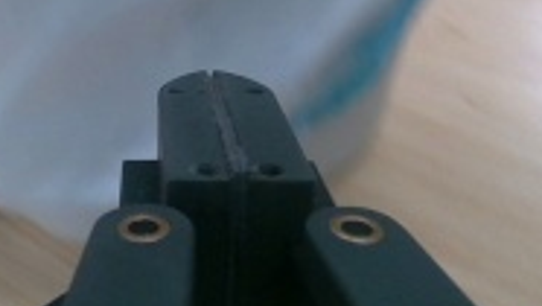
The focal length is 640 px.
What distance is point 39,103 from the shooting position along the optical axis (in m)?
0.169

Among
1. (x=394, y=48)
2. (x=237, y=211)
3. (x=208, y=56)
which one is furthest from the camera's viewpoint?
(x=394, y=48)

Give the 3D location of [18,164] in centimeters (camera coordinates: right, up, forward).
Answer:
(-7.7, -0.4, 18.6)

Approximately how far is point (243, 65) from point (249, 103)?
0.248 feet

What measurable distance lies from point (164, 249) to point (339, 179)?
0.222 meters

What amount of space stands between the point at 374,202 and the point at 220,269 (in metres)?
0.202

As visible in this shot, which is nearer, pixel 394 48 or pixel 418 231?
pixel 394 48

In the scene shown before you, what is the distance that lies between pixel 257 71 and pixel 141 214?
4.16 inches

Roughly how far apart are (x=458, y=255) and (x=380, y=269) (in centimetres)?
20.7

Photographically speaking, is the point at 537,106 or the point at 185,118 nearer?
the point at 185,118

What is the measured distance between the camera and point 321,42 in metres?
0.166

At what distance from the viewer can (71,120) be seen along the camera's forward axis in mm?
178

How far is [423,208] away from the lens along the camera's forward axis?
281 mm

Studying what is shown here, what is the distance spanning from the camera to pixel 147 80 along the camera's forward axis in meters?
0.179

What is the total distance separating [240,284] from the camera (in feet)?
0.275

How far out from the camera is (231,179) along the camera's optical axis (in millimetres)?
80

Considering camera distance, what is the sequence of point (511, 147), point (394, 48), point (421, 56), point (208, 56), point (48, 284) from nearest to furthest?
1. point (208, 56)
2. point (394, 48)
3. point (48, 284)
4. point (511, 147)
5. point (421, 56)

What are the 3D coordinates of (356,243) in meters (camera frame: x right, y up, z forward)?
(0.009, -0.010, 0.074)

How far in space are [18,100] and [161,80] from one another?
0.041m

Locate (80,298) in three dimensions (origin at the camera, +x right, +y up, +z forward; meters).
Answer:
(-0.018, -0.014, 0.060)

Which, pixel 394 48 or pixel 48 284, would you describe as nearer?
pixel 394 48

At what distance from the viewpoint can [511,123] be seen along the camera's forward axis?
31.7 cm

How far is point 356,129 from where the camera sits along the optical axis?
0.272 m
